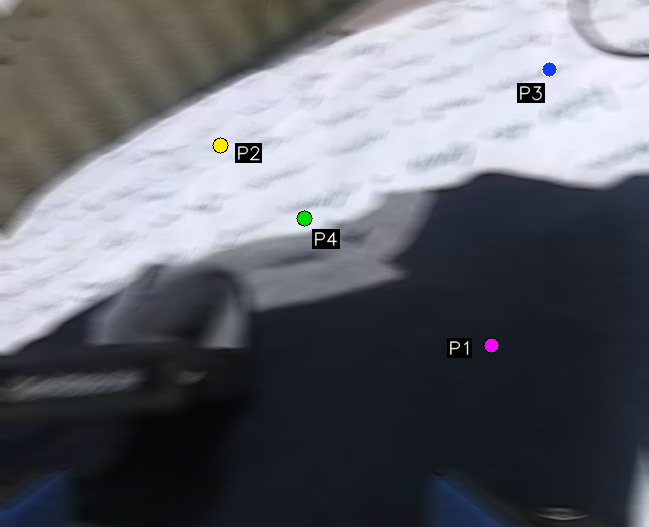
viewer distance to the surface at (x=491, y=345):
20.4 centimetres.
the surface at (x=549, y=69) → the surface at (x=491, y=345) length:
24.8 centimetres.
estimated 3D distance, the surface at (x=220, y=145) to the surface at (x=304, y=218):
26.2 centimetres.
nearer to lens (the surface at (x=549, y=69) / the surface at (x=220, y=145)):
The surface at (x=549, y=69).
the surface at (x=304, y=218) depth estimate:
38.3 centimetres.
